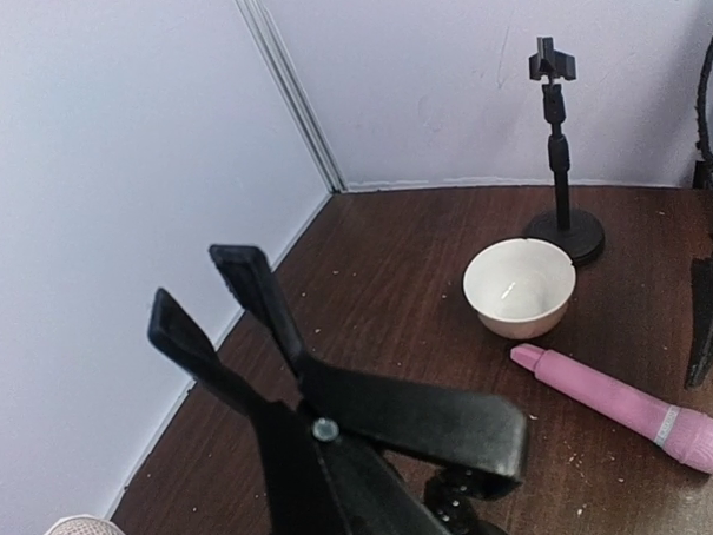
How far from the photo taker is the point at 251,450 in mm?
415

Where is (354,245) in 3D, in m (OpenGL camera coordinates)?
(-0.004, 0.035, -0.641)

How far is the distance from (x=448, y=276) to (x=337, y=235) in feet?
0.791

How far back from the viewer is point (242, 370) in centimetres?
52.2

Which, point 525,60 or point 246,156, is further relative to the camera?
point 246,156

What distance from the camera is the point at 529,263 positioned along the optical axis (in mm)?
406

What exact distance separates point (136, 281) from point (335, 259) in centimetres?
30.6

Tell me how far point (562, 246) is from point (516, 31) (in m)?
0.329

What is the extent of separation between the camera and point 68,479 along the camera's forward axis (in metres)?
0.383

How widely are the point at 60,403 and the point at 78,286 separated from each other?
15.4 cm

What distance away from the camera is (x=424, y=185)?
30.01 inches

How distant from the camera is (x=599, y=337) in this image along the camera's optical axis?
0.353 m

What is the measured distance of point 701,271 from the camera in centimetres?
16.1

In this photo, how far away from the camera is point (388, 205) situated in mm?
690

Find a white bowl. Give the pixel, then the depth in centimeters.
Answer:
(519, 286), 41.5 centimeters

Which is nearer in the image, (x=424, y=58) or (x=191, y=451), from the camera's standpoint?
(x=191, y=451)

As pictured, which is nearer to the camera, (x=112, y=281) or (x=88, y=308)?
(x=88, y=308)

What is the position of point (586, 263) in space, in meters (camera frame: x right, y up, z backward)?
(0.278, 0.007, -0.426)
